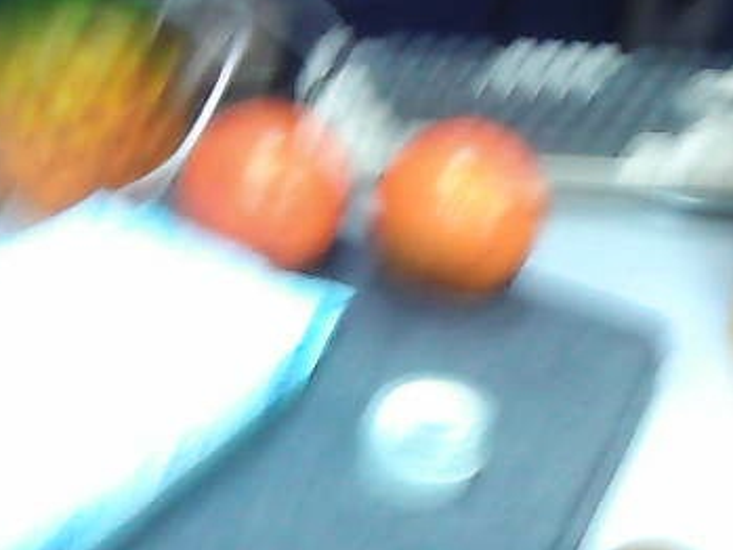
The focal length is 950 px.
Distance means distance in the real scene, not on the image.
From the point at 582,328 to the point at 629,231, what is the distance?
0.15 m

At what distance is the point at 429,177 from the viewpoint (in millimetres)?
419

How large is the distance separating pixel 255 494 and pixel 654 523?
0.15 metres

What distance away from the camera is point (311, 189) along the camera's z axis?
42.8 centimetres

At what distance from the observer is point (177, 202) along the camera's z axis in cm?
45.3

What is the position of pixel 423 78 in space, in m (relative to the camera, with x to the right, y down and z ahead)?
(0.036, -0.123, 0.606)

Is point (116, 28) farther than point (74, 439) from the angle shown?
Yes

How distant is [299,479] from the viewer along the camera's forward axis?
0.34 metres

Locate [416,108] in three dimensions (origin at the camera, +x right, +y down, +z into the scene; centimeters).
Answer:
(3.1, -10.2, 58.8)

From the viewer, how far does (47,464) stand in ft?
0.97

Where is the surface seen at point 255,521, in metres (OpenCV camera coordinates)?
(-0.037, 0.083, 0.325)

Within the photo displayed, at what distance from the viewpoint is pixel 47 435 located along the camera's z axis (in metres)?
0.30

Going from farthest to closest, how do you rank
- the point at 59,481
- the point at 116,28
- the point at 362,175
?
the point at 362,175, the point at 116,28, the point at 59,481

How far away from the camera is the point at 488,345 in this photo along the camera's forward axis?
41.2 centimetres

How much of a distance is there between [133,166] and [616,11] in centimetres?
35.2

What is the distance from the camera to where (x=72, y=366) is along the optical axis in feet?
1.08

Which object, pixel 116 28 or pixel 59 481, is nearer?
pixel 59 481

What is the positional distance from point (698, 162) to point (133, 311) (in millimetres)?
360

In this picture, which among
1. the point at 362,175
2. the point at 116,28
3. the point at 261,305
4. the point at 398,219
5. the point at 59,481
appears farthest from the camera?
the point at 362,175

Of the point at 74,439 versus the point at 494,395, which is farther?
the point at 494,395

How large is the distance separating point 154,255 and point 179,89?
0.516 ft

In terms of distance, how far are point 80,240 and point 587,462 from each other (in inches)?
8.43

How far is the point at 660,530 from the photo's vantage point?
0.36m
